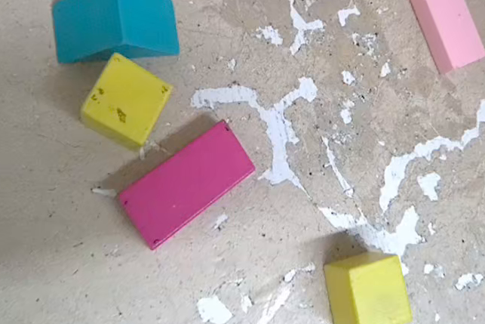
Imagine a barrier running down the right edge of the frame. Which would be nearer to it sideways, the teal block at (117,17) or the magenta block at (207,168)?
The magenta block.

With the camera turning leftward, would whatever is at the centre of the current view leave the shot earlier or later than the teal block at (117,17)?
Earlier.

Taking x as the pixel column, increasing rightward, which object would argmin over x return: the magenta block at (207,168) or the yellow-green cube at (369,303)?
The magenta block.

